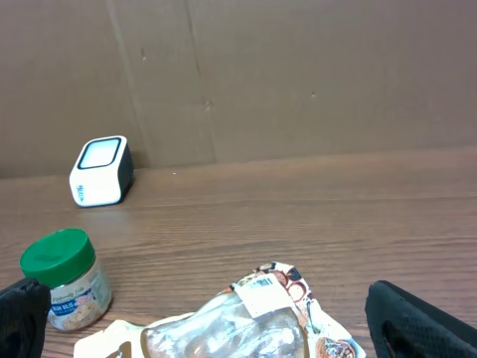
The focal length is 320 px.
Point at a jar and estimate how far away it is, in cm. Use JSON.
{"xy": [59, 260], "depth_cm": 29.9}
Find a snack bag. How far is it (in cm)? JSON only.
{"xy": [263, 319], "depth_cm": 26.2}
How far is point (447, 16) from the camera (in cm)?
46.9
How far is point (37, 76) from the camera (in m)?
0.666
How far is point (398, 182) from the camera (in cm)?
47.3
